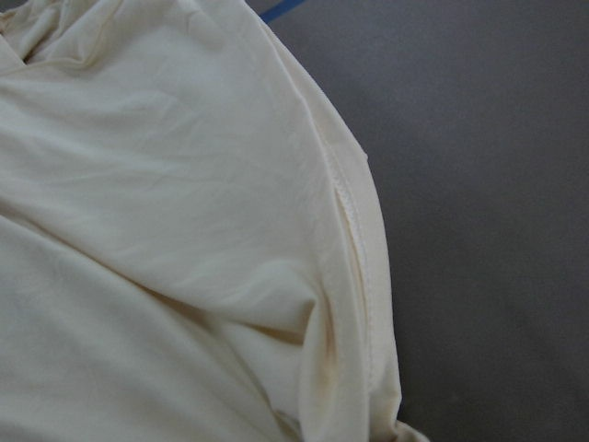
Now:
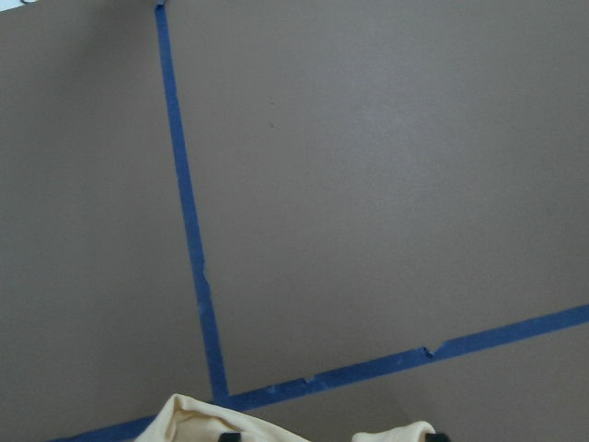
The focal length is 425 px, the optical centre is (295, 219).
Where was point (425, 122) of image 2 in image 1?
out of view
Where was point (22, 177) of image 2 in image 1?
out of view
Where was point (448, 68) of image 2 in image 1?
out of view
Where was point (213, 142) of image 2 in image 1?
out of view
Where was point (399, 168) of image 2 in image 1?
out of view
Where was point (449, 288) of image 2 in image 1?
out of view
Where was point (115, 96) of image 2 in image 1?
out of view
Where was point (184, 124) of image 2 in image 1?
out of view
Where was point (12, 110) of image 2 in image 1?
out of view
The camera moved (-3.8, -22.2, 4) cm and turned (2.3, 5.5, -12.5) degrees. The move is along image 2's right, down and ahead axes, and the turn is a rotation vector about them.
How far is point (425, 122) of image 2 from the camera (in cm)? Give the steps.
In image 1: out of view, so can't triangulate
Estimated depth ~ 31.2 cm
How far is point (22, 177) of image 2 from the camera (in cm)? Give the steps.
In image 1: out of view, so can't triangulate
Estimated depth ~ 33.8 cm
